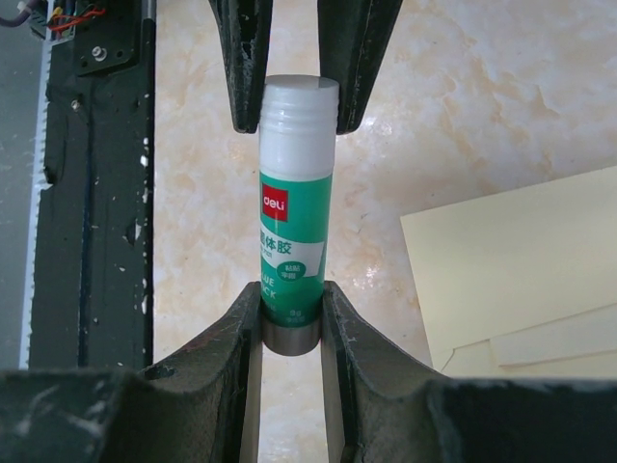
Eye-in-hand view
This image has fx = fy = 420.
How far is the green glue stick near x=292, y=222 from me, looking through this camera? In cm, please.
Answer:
10.8 cm
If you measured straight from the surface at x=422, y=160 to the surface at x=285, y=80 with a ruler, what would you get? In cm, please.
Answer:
21.7 cm
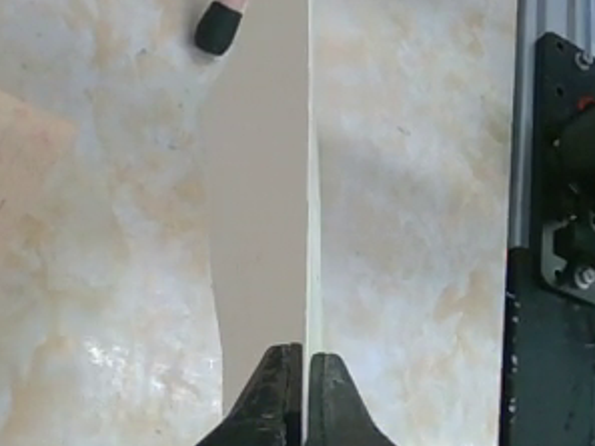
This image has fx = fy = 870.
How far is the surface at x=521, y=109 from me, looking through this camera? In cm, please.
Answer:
58.8 cm
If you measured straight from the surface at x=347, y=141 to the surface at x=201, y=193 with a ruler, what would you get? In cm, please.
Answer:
10.5 cm
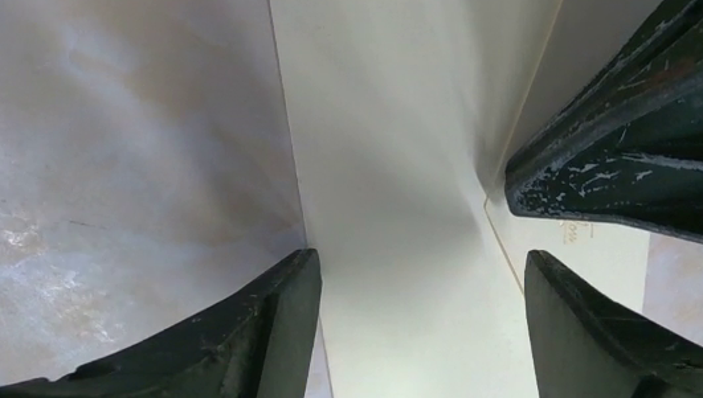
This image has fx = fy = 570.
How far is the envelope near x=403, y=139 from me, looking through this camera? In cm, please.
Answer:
14.6 cm
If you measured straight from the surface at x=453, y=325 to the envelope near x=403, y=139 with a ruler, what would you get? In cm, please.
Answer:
6.4 cm
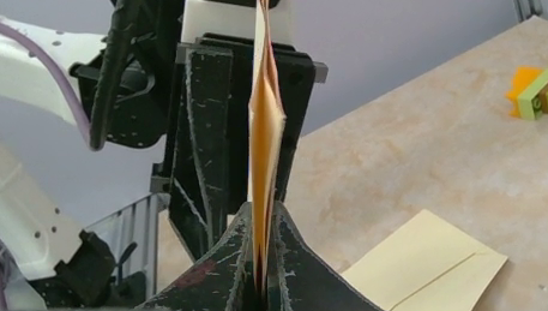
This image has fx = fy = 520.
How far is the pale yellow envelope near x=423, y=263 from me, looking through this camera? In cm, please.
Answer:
54.2 cm
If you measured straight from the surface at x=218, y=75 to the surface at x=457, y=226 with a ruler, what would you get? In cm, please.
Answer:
40.2 cm
